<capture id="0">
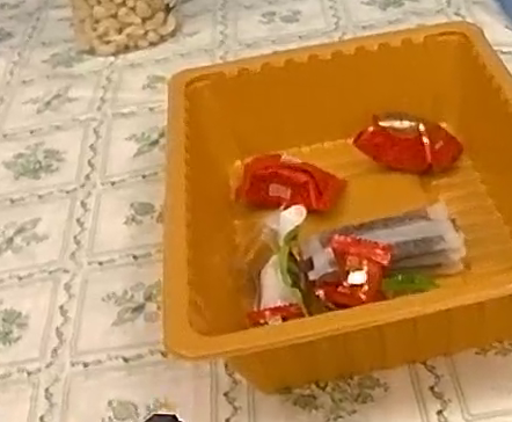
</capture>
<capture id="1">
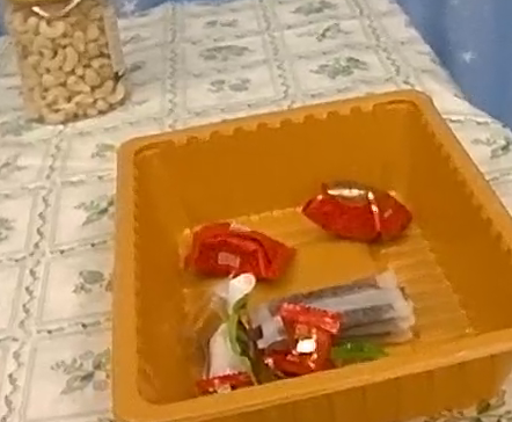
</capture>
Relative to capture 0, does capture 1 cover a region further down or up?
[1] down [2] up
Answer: 2
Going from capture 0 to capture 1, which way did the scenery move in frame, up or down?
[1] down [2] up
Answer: 1
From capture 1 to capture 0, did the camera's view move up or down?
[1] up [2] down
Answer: 2
